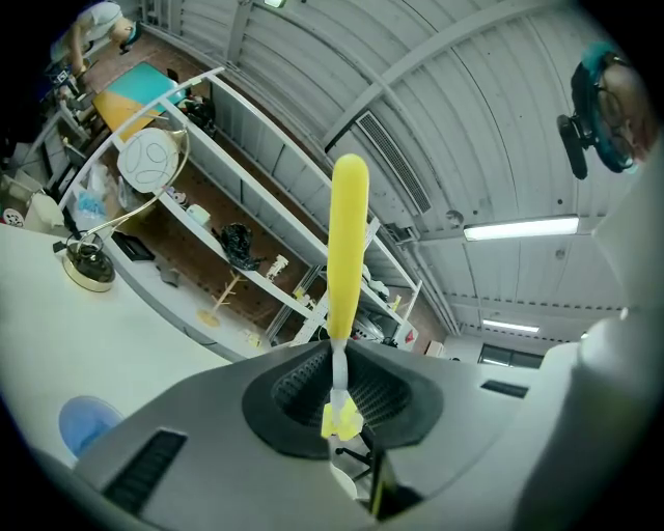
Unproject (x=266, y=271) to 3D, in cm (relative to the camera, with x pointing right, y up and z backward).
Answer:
(-68.7, -7.2, -150.3)

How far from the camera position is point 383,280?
81.25 inches

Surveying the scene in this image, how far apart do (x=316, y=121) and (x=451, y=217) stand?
6.756 ft

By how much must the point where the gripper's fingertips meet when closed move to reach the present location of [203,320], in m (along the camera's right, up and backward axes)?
(-0.784, -0.286, -0.634)

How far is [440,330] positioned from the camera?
11.839 feet

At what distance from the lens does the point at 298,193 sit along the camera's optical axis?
149.6cm

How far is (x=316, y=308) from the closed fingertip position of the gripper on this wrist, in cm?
101.8

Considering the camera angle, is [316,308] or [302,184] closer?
[316,308]

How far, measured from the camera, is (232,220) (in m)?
1.328

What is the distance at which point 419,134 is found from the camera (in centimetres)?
111.1

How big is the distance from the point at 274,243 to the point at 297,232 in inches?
19.75

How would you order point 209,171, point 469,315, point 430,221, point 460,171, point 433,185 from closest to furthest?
point 209,171
point 460,171
point 433,185
point 430,221
point 469,315

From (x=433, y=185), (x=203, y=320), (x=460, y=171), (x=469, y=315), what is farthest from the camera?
(x=469, y=315)

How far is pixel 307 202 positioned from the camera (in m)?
1.546

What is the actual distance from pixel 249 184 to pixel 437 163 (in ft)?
6.074

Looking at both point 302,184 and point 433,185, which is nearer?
point 302,184

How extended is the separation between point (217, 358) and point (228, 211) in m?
1.406

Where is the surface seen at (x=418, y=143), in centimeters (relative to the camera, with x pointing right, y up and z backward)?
(90.8, 130.3, -132.3)

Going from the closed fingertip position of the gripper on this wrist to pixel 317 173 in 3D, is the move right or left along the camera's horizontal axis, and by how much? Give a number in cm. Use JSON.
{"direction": "left", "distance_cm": 13.1}

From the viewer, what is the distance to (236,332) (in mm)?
934

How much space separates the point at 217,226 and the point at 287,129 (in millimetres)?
1489

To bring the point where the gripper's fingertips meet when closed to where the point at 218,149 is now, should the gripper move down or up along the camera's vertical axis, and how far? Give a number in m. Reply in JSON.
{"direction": "up", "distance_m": 0.759}

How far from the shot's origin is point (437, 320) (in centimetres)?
346.2

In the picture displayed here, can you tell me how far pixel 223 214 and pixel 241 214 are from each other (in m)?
0.171

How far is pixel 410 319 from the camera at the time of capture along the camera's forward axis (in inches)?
109.33

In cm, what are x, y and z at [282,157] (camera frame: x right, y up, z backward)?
(-43.7, 90.7, -114.1)

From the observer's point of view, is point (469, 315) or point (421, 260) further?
point (469, 315)
